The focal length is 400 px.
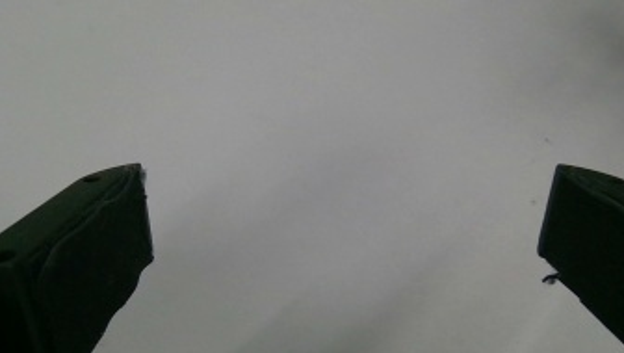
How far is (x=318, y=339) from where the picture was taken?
5.30 inches

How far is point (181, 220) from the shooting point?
15.3 cm

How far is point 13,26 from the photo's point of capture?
0.661 ft

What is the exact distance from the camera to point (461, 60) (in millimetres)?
238

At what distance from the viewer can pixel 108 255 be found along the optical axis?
0.076 metres

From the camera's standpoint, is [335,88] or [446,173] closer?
[446,173]

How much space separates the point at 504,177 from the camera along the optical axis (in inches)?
7.41

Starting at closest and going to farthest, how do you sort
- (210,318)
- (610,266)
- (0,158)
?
(610,266)
(210,318)
(0,158)

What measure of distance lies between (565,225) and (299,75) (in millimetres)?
154

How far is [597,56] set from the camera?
0.864 ft

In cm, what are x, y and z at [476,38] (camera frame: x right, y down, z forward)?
(10.5, -8.8, 25.4)

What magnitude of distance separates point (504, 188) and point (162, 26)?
7.57 inches

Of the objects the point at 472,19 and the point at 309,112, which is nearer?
the point at 309,112

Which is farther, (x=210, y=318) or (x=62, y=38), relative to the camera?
(x=62, y=38)

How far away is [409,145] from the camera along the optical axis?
0.192 meters

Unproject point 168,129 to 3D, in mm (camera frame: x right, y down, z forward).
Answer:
(-63, -21, 178)

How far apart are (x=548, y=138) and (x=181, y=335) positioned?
0.198 metres

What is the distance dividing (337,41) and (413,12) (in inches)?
2.65

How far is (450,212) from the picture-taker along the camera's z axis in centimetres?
17.2

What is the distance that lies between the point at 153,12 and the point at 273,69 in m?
0.078

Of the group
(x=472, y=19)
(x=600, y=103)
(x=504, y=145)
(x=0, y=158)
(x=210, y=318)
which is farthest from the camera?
(x=472, y=19)

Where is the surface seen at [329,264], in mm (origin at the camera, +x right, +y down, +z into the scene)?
(7, 33, 151)
